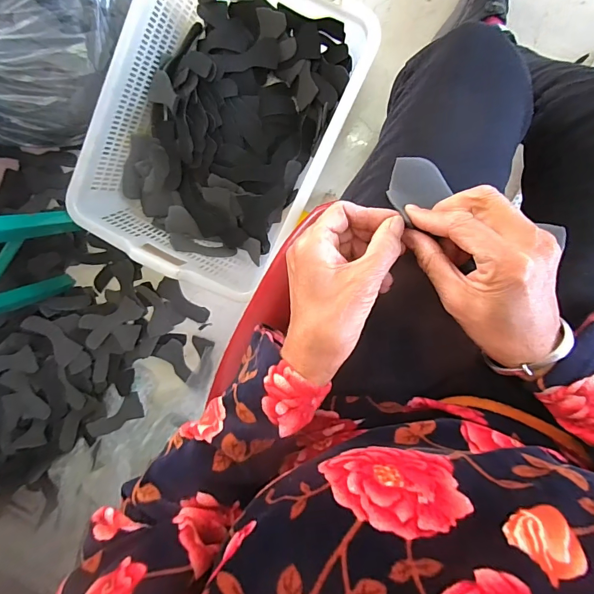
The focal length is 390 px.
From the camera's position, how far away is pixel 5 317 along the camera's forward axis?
2.765ft

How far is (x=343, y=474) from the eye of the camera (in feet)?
0.731

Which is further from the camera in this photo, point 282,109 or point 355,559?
point 282,109

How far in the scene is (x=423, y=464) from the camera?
22.5cm

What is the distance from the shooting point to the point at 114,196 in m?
0.774

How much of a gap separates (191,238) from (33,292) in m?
0.361

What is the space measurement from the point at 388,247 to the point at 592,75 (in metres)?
0.319

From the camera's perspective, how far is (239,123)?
690mm

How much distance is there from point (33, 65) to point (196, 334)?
1.972 feet

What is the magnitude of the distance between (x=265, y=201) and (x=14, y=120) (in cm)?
46.3

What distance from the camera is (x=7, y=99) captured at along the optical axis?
0.618 meters

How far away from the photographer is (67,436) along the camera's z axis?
94.8 cm

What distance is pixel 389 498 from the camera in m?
0.207

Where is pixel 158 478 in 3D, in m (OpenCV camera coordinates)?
(-0.097, 0.122, 0.296)

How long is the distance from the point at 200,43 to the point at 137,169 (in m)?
0.284

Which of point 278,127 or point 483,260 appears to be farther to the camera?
point 278,127

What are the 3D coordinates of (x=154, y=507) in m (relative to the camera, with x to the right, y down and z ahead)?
(-0.095, 0.137, 0.287)

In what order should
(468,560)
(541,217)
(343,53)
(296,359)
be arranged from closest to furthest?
(468,560) → (296,359) → (541,217) → (343,53)

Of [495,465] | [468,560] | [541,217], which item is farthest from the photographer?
[541,217]

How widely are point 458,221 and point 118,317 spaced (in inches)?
33.47

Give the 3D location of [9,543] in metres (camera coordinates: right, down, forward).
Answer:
(-0.663, 0.553, 1.008)

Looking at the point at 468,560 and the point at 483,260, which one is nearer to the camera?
the point at 468,560

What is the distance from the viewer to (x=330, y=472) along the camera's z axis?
228 mm
